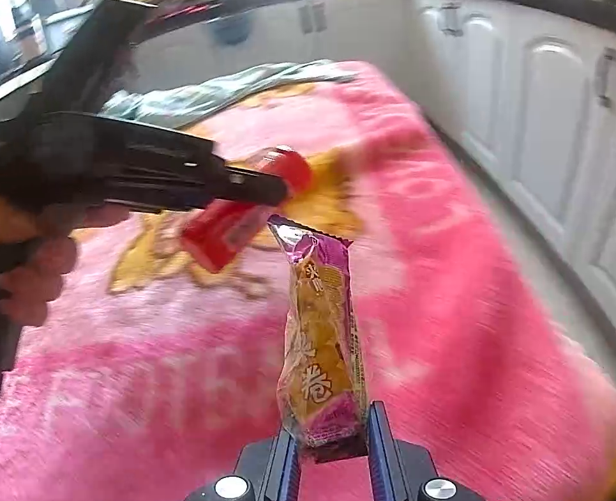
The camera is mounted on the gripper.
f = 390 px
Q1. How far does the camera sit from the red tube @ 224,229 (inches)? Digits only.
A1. 8.6

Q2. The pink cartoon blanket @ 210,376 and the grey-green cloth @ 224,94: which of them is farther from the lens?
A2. grey-green cloth

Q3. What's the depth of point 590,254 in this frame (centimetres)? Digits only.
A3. 73.6

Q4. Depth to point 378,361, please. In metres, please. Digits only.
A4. 0.196

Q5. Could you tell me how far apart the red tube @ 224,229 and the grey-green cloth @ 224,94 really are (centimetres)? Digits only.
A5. 47.2

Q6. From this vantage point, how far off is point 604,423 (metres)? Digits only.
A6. 0.143

